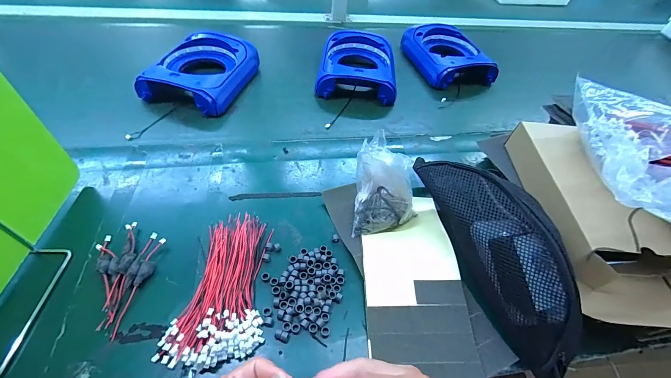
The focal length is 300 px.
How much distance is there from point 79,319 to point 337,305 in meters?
0.288

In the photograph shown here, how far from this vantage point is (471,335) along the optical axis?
0.350m

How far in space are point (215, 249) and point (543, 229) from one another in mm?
388

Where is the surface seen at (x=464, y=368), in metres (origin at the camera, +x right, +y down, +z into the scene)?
(0.140, 0.194, 0.328)

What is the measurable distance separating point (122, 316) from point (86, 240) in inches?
4.90

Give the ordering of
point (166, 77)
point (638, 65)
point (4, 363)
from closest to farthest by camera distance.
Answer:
point (4, 363), point (166, 77), point (638, 65)

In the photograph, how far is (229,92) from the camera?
0.588 m

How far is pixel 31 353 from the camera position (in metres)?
0.310

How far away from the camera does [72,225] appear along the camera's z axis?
0.415 metres

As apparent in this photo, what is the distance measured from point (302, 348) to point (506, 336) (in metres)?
0.237

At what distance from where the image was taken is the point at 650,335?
0.344 meters

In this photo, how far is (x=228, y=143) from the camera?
20.93 inches

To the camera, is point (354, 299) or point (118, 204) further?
point (118, 204)

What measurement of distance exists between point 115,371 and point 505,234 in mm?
446

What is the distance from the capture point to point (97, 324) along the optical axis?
33.0cm

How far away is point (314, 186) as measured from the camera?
1.596 ft

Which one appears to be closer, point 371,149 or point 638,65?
point 371,149

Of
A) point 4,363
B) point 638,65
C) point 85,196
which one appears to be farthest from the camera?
point 638,65

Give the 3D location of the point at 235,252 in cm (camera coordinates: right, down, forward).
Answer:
(-12.7, 8.1, 38.3)

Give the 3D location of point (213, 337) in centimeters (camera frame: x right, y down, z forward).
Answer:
(-12.6, 15.3, 31.1)

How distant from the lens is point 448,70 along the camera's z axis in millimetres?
666

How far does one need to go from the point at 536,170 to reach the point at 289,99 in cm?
46.7

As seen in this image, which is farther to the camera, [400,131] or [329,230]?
[400,131]
